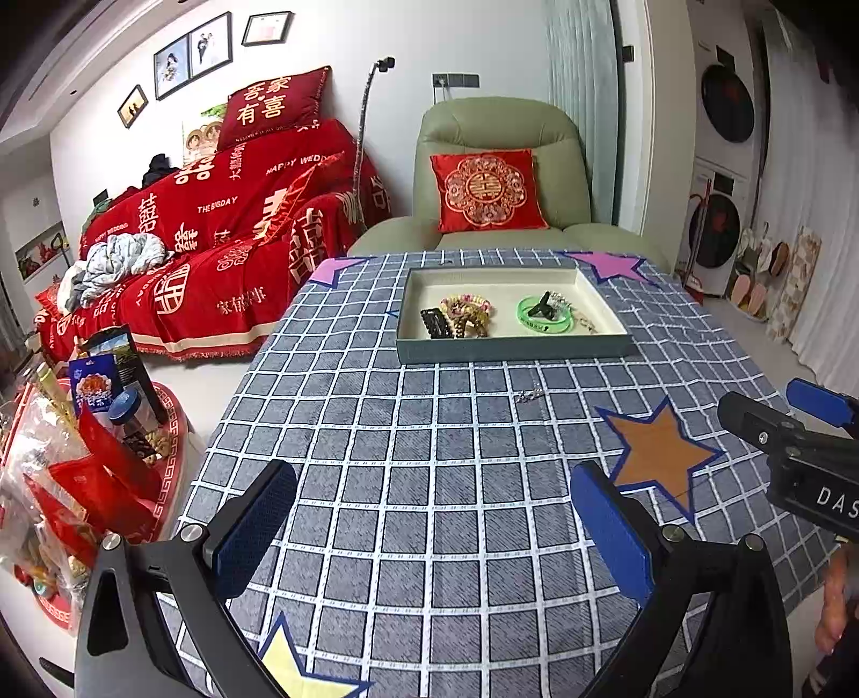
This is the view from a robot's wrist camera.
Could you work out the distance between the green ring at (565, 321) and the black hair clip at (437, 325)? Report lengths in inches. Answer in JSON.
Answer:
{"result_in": 6.8}
